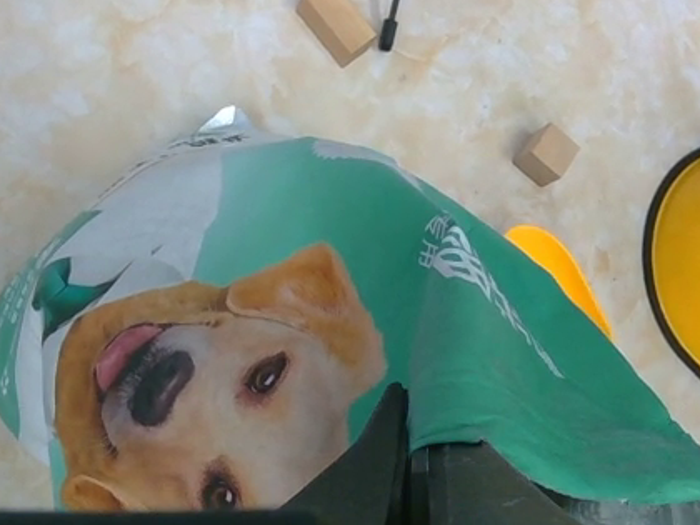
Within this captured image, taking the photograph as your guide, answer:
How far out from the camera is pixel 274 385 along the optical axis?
0.579ft

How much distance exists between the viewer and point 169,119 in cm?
48.2

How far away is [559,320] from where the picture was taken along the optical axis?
0.160 m

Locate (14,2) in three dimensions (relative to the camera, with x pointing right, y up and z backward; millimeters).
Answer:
(-204, 159, -471)

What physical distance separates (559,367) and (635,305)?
0.432 meters

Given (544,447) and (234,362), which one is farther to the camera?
(234,362)

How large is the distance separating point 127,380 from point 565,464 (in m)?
0.126

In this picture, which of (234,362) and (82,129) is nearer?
(234,362)

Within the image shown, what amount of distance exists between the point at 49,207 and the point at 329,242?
32.8 cm

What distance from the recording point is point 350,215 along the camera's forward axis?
183 mm

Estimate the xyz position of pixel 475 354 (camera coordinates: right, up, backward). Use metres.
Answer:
(0.024, -0.017, -0.133)

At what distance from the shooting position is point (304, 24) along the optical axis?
0.513m

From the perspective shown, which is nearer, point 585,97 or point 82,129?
point 82,129

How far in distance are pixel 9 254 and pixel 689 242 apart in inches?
18.46

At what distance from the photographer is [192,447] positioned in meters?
0.185

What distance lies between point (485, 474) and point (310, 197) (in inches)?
4.48

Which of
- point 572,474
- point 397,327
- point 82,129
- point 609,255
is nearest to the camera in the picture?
point 572,474

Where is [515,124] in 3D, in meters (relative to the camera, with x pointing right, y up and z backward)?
(0.126, 0.104, -0.541)

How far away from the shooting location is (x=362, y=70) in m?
0.518

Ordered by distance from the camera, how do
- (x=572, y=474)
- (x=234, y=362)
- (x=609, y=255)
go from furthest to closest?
(x=609, y=255)
(x=234, y=362)
(x=572, y=474)

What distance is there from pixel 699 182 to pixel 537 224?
142mm

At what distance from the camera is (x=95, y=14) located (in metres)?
0.481

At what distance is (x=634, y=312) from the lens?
1.778ft
